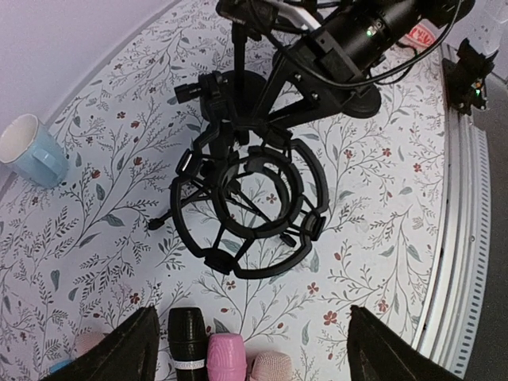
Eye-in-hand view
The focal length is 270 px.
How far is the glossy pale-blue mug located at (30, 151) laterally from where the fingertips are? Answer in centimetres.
left: 29 centimetres

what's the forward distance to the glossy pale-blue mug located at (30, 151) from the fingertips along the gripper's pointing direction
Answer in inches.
approximately 8 inches

